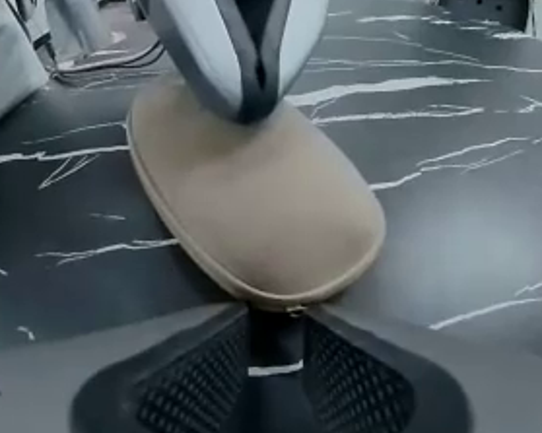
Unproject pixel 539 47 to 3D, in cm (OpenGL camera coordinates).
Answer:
(34.9, 20.3, -25.2)

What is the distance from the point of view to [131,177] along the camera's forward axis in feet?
0.593

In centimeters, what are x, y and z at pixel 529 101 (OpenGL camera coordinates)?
(23.4, 9.4, -19.5)

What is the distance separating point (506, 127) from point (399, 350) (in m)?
0.212

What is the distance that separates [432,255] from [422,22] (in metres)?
0.319

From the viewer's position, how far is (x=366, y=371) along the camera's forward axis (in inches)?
2.95

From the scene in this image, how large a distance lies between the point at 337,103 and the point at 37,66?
1.111 ft

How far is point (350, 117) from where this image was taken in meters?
0.196

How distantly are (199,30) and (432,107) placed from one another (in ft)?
0.628

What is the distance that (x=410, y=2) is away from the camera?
1.069 ft

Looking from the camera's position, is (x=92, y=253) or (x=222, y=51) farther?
(x=92, y=253)

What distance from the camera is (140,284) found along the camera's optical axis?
0.142m

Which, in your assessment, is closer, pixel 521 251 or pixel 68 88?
pixel 521 251

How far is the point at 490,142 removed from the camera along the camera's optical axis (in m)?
0.174

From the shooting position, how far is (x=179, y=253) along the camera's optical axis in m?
0.151

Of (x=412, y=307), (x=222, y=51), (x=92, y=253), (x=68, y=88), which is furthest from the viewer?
(x=68, y=88)

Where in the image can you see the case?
[255, 195]

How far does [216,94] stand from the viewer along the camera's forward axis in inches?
3.54
